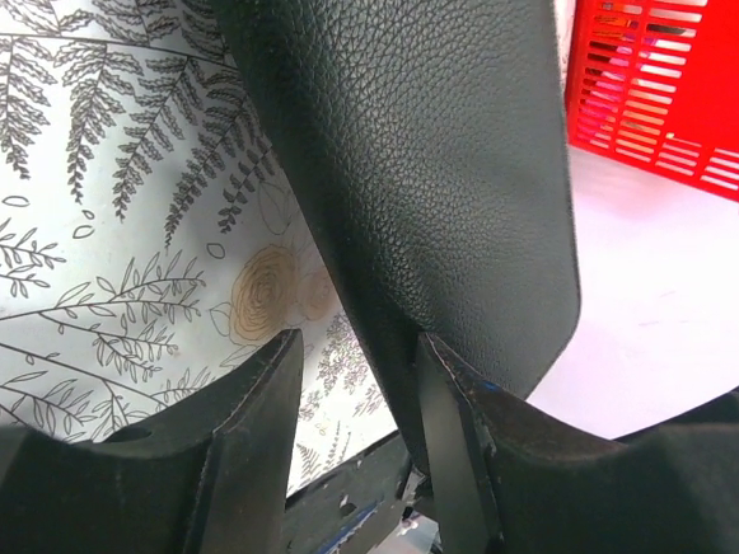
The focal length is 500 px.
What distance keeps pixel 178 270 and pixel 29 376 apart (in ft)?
0.155

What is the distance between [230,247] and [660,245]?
2.385 feet

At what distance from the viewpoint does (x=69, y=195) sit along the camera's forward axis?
0.112 metres

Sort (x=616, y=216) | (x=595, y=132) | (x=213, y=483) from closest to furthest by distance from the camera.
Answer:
(x=213, y=483) < (x=595, y=132) < (x=616, y=216)

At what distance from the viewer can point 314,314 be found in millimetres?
229

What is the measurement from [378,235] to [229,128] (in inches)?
2.32

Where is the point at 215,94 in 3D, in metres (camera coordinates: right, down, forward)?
(-0.044, -0.052, 0.141)

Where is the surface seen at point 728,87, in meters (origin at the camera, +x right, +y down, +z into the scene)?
(0.342, -0.181, 0.477)

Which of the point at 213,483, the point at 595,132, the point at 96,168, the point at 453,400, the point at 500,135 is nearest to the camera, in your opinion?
the point at 213,483

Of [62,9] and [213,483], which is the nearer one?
[213,483]

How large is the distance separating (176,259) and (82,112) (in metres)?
0.049

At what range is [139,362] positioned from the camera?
0.146 m

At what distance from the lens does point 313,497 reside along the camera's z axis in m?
0.305

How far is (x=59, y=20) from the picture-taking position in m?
0.100

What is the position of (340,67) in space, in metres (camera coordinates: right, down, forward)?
(-0.006, -0.045, 0.106)

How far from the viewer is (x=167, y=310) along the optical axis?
14.9 centimetres

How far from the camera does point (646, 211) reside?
72.6 centimetres

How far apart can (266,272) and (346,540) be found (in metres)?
0.281

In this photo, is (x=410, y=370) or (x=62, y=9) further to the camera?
(x=410, y=370)

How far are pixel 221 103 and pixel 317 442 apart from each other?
0.642ft

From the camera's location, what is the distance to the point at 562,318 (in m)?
0.201

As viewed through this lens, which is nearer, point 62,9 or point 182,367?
point 62,9

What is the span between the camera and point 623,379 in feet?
2.459
